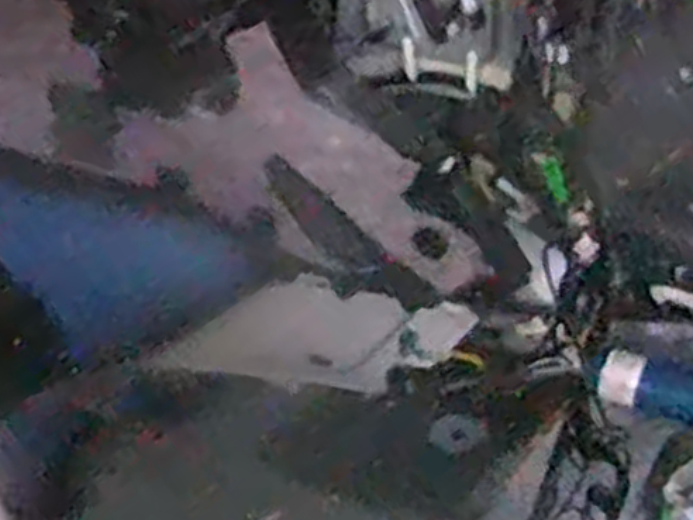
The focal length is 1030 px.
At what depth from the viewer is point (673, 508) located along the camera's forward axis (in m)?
1.116

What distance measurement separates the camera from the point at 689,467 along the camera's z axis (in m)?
1.135

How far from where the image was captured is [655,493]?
3.705 ft

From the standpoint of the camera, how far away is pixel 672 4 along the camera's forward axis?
1.239 metres

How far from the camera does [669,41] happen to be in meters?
1.266

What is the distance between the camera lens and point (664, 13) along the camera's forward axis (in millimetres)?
1251

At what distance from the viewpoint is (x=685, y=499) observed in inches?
43.75
